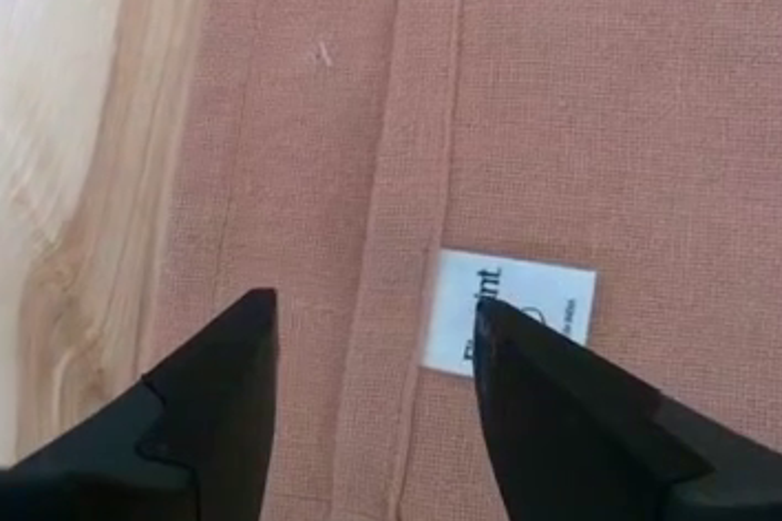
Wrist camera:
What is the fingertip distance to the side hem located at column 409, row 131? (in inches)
Looks like 2.4 inches.
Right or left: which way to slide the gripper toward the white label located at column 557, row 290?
Right, as far as I can tell.
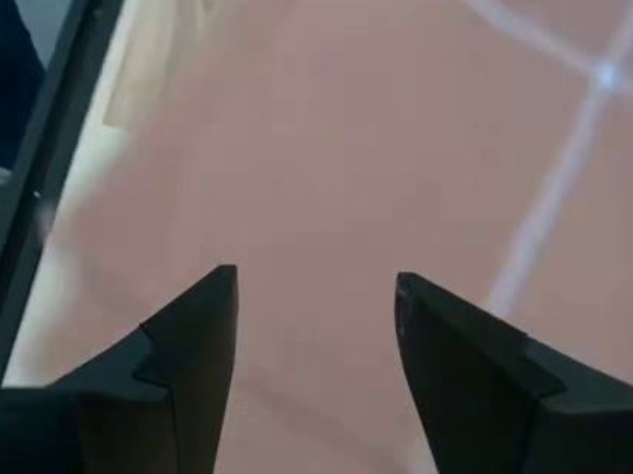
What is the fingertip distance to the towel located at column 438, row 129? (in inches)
Looks like 4.4 inches.
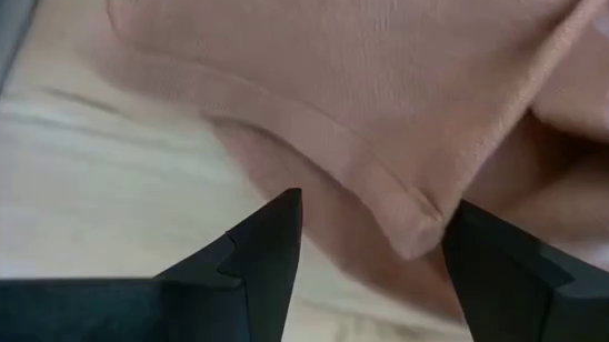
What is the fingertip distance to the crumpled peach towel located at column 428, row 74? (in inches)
Looks like 1.7 inches.
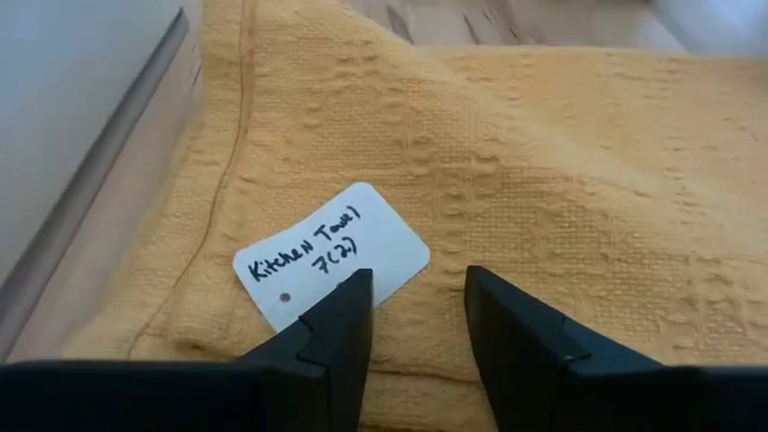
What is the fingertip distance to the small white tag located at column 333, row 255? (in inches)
Looks like 1.1 inches.
